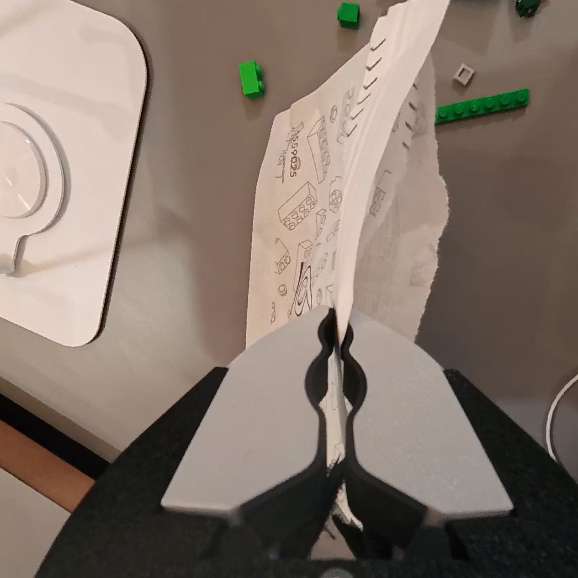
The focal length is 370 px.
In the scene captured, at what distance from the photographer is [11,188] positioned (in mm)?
295

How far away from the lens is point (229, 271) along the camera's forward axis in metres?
0.269

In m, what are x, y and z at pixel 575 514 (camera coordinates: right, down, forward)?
(0.049, 0.039, 0.053)

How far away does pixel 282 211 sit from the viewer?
0.222 meters

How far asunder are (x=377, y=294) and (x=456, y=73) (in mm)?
150

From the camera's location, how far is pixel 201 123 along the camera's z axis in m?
0.260

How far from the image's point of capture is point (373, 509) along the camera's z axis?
0.065 meters

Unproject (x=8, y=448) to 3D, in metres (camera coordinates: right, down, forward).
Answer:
(-0.217, 0.128, 0.305)

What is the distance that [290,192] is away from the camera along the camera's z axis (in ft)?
0.690

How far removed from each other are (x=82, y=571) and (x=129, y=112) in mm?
274

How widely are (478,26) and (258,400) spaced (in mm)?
233

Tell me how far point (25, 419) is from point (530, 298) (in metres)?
0.415

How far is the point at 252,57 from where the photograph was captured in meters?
0.245

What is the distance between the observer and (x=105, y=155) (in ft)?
0.918

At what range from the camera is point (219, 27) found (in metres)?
0.249

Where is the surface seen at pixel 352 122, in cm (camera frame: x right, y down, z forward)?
(2.5, -6.0, 14.3)
